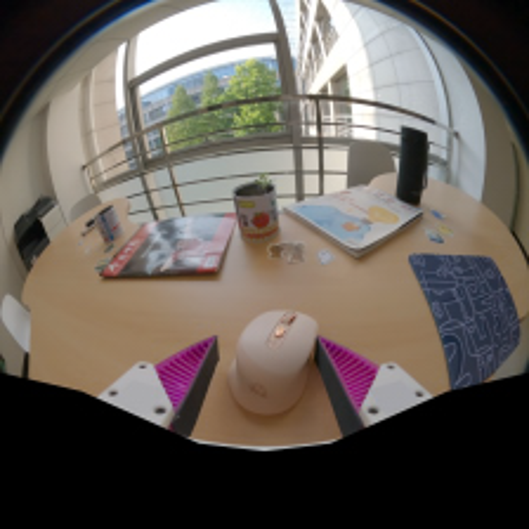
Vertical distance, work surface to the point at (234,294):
0.0 cm.
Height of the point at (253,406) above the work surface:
1.9 cm.
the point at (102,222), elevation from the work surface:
6.5 cm.
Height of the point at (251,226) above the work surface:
3.3 cm.
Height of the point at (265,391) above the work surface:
3.9 cm.
